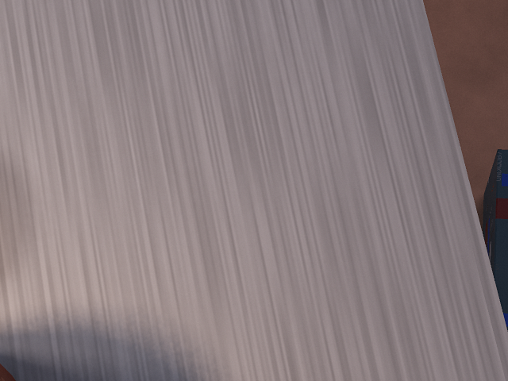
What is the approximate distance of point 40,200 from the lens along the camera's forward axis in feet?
1.350

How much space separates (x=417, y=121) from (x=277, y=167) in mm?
45

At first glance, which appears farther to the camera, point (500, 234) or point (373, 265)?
point (500, 234)

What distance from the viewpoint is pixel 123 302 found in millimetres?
400

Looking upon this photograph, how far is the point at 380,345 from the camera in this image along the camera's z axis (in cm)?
39.1

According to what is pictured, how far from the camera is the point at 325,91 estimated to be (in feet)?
1.366

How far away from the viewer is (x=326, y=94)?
0.416m

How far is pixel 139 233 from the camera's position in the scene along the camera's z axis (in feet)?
1.332

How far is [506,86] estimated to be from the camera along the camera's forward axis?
878 millimetres

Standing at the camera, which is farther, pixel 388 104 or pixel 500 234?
pixel 500 234

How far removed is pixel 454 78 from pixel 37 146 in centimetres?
50.8

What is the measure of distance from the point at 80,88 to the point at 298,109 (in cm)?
6.8

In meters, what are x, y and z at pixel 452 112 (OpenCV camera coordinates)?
(0.127, -0.050, 0.875)

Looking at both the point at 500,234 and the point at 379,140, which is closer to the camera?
the point at 379,140

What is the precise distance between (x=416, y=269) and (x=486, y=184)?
45.0 centimetres

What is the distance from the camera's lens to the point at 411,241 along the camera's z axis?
400 millimetres

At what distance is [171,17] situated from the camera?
1.403 feet

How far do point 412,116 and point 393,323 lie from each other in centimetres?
6.4

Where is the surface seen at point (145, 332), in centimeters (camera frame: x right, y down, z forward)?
(-3.1, 4.1, 39.7)

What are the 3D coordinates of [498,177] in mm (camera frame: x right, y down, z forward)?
(138, -7, 770)

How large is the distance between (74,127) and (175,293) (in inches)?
2.43
